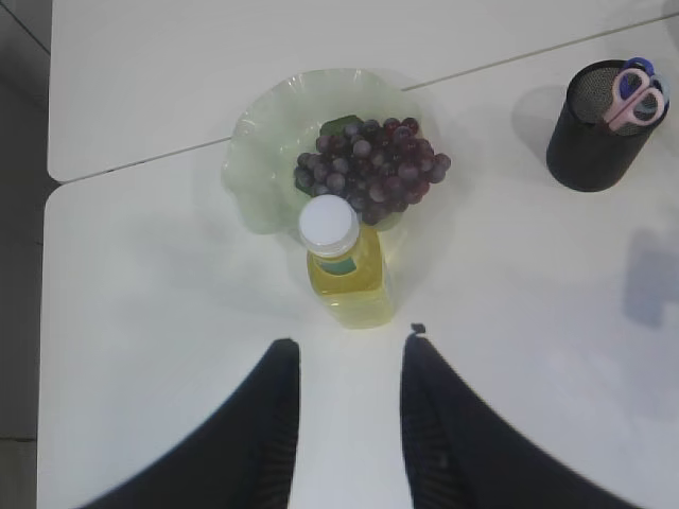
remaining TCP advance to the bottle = 24.9 centimeters
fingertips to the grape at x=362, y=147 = 41.4 centimeters
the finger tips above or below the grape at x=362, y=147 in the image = below
